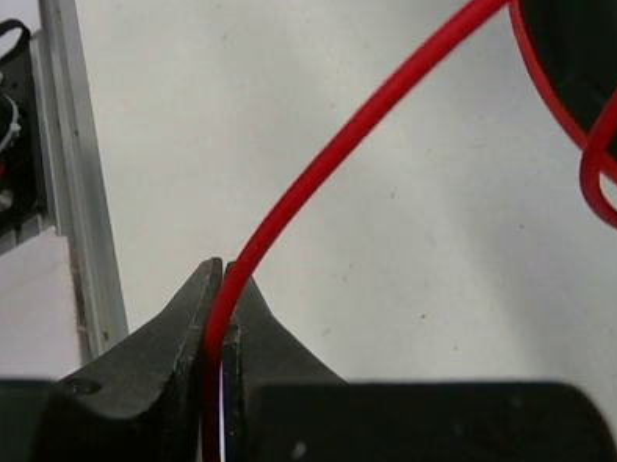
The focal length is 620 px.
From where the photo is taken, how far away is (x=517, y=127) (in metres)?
0.357

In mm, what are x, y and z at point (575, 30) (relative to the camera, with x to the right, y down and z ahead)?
(50, -38, 119)

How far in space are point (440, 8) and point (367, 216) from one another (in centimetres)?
14.9

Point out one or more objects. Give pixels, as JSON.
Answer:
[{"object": "thin red cord", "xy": [252, 243]}]

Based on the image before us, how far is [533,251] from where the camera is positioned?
33.0 cm

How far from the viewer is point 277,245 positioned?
392 millimetres

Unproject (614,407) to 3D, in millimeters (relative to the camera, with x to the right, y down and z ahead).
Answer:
(138, 80, 293)

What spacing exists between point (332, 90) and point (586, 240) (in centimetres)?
18.5

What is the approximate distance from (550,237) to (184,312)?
266 mm

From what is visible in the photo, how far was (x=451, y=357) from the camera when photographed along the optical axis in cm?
32.8

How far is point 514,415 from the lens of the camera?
3.5cm

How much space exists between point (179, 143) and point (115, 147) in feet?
0.212

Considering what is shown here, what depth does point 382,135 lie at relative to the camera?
38.9 centimetres

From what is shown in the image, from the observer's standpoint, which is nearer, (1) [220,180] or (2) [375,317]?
(2) [375,317]

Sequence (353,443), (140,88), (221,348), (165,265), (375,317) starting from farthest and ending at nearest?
(140,88) > (165,265) > (375,317) > (221,348) > (353,443)

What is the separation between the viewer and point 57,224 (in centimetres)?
47.9

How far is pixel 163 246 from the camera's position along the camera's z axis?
0.428 m
